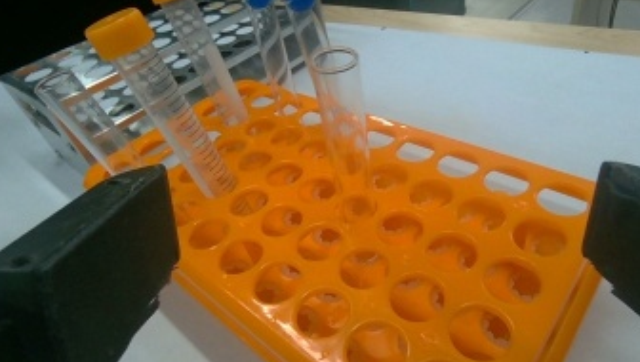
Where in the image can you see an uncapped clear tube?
(343, 111)

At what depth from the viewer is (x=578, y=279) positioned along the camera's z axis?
12.7 centimetres

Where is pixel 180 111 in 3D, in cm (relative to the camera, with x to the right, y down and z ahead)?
(-5.7, -2.8, 17.3)

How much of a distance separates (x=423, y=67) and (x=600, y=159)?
0.568ft

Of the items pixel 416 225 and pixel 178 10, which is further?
pixel 178 10

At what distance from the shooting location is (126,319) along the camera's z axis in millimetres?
74

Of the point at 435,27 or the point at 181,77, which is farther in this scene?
the point at 435,27

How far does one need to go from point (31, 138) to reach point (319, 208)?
1.146 feet

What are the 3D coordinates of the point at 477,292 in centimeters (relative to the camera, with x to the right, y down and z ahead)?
(5.1, 3.6, 13.1)

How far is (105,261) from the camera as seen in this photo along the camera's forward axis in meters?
0.069

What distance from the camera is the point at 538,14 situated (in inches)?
79.55

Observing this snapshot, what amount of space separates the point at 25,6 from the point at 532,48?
0.723 meters

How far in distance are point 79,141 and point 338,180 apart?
18.8cm

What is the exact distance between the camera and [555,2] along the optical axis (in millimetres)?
2098

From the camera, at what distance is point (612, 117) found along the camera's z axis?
257 mm

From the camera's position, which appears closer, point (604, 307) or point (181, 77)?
point (604, 307)

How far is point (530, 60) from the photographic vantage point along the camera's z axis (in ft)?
1.094

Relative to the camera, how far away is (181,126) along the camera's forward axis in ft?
0.577

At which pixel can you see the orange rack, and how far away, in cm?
[404, 275], 14.3 cm
